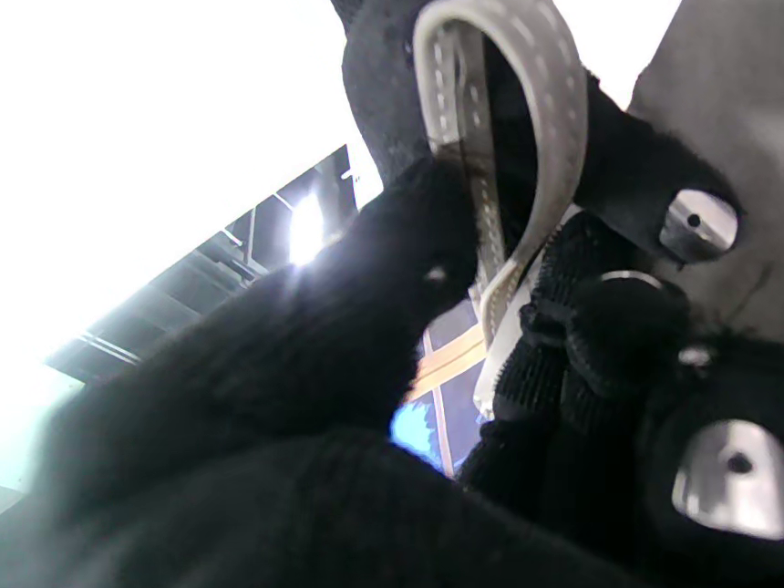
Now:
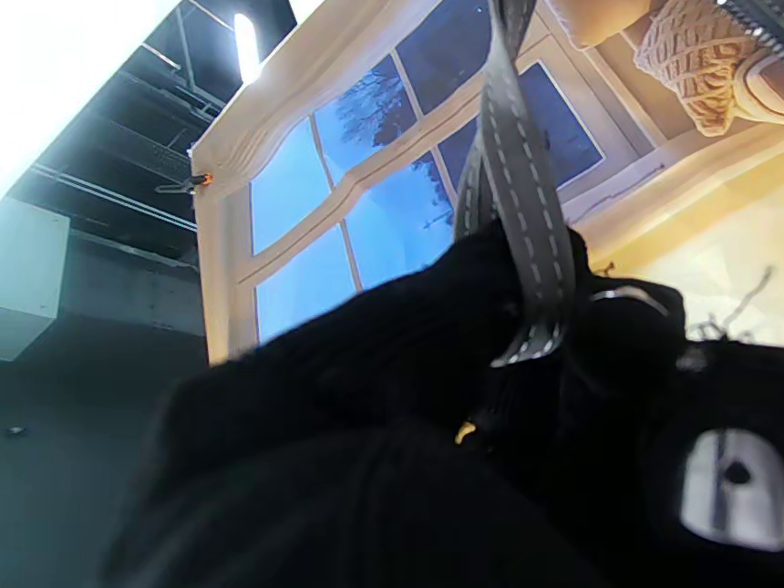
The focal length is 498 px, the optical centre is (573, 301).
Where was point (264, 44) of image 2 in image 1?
[329, 222]
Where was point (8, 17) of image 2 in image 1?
[72, 230]
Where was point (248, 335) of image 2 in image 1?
hidden
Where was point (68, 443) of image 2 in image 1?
out of view
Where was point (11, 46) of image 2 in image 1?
[67, 252]
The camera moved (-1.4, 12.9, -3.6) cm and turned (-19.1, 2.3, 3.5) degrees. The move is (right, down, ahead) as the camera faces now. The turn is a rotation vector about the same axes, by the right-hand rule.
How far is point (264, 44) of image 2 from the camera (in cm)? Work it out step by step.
Same point in image 1: (329, 222)
Lens distortion: small
With the camera's turn undone = (329, 222) rotated by (19.1, -2.3, -3.5) degrees = (263, 50)
Parallax in y = 50 - 44 = 6 px, too small to triangulate
Estimated depth: about 393.6 cm
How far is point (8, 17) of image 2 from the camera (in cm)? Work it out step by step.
Same point in image 1: (72, 230)
Lens distortion: too large to triangulate
Estimated depth: about 84.5 cm
